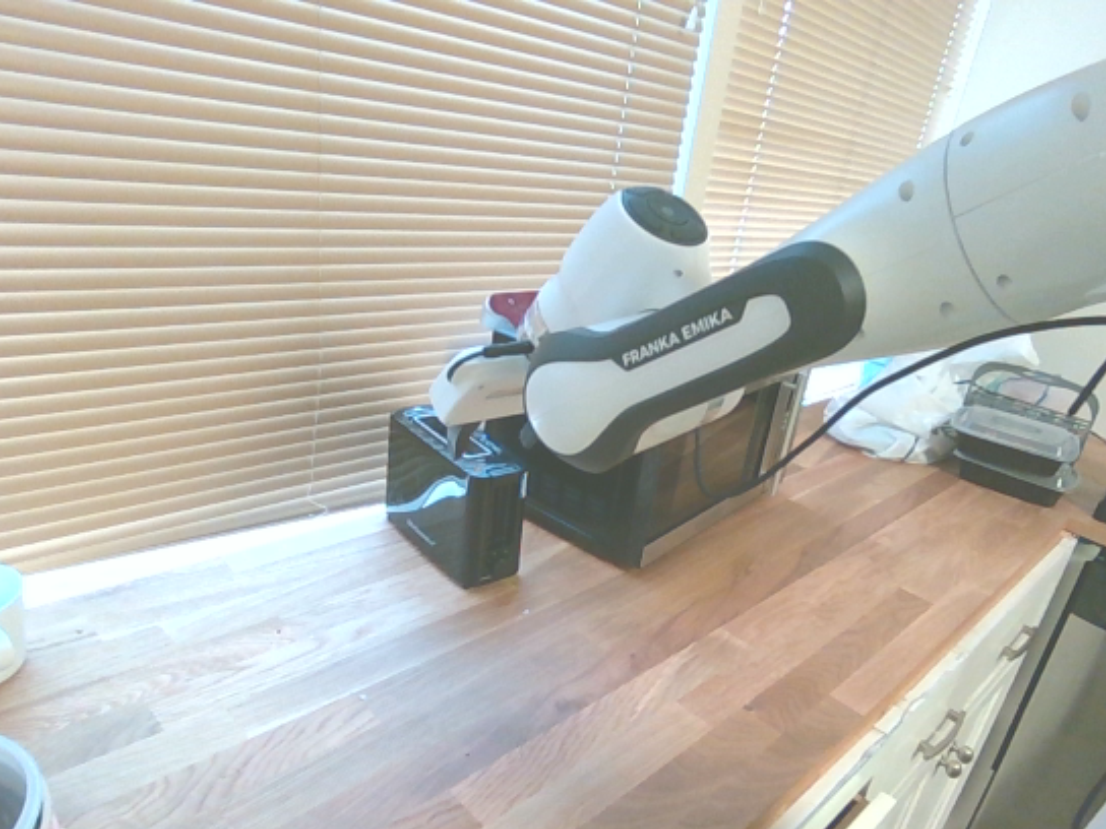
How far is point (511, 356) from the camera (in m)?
0.671
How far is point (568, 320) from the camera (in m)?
0.636
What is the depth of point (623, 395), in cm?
51.1
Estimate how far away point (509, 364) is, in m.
0.678
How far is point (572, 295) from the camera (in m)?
0.617
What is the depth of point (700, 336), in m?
0.467
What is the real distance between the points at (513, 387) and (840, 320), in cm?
34.7
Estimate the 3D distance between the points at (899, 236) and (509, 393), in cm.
38.3
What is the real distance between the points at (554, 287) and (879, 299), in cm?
29.6
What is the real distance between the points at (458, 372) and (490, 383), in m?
0.028
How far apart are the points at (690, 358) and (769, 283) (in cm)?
6.6
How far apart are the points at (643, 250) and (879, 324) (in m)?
0.200
